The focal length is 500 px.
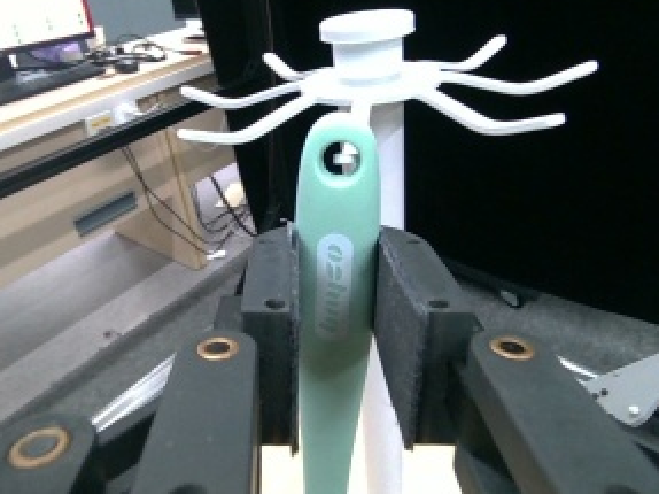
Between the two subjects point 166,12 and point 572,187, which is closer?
point 572,187

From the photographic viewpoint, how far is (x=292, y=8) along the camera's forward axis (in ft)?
4.285

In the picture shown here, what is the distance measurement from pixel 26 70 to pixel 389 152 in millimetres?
1796

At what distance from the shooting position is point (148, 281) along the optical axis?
1.809 m

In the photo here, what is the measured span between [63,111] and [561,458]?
1474 mm

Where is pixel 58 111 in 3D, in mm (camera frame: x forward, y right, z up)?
(1268, -727, 364)

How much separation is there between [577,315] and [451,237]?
42.0 centimetres

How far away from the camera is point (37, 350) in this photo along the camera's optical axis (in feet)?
5.019

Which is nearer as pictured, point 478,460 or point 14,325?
point 478,460

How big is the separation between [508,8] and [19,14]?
1365 millimetres

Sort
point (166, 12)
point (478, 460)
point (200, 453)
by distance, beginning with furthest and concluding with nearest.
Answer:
point (166, 12) → point (478, 460) → point (200, 453)

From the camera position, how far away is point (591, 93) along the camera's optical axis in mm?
1123

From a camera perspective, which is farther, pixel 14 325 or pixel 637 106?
pixel 14 325

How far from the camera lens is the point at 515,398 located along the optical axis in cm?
6.3

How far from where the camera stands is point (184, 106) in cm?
122.6

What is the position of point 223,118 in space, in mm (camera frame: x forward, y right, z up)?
(1744, -379, 458)

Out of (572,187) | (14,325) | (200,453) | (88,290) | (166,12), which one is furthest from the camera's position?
(166,12)

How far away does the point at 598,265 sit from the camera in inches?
53.40

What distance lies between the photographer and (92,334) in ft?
5.176

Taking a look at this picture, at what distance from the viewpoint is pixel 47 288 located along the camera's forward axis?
5.935ft

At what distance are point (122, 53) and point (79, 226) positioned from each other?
0.650m

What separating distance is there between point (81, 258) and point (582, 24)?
185.2cm

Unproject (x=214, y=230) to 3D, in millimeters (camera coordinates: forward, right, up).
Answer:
(2062, -486, 68)
